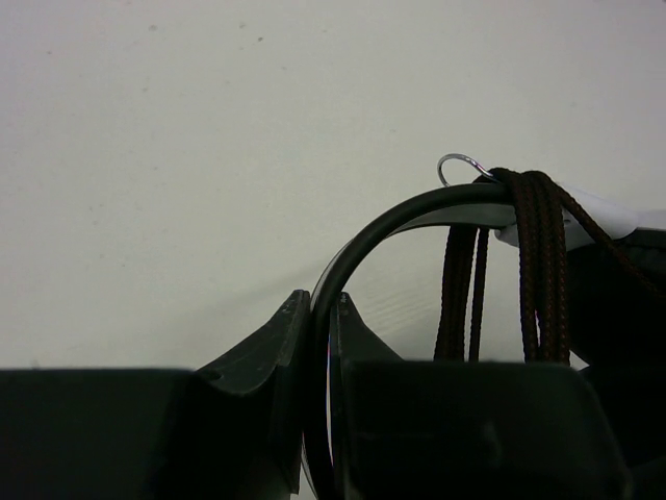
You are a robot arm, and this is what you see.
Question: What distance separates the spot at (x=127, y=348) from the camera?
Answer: About 27.8 centimeters.

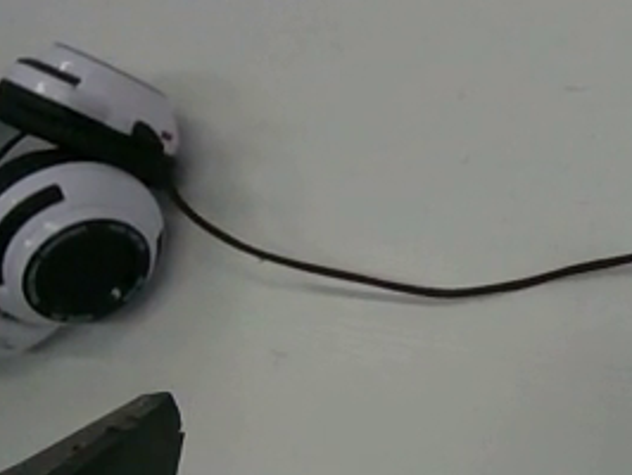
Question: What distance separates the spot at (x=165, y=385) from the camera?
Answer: About 53.2 centimeters.

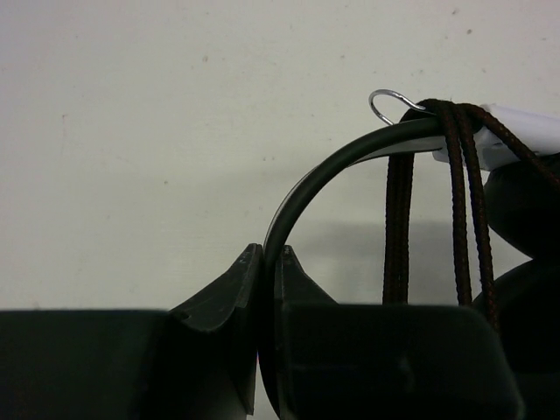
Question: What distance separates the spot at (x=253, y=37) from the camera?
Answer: About 33.9 centimeters.

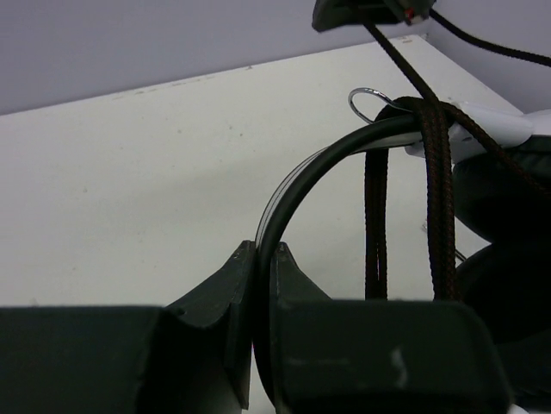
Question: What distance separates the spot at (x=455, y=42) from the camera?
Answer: About 80.1 centimeters.

